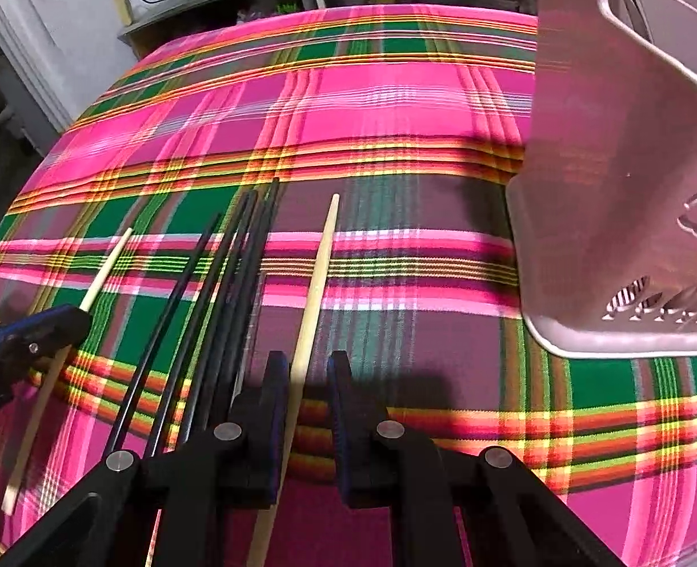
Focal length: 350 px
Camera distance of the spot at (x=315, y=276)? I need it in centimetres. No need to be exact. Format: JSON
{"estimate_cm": 15}
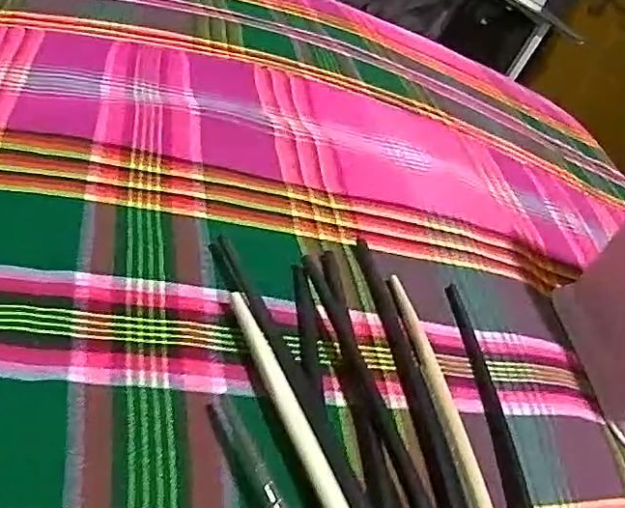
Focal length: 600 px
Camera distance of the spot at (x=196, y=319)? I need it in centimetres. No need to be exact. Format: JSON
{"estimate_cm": 18}
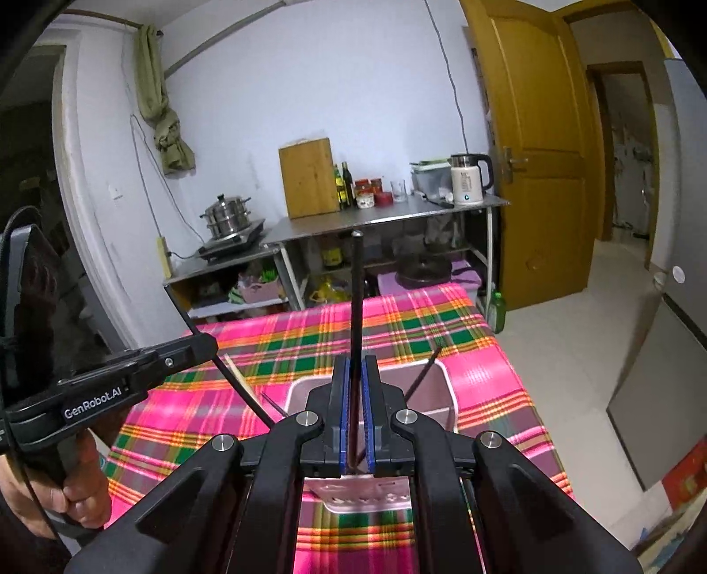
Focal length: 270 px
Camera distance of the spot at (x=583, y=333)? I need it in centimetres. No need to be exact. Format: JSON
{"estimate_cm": 117}
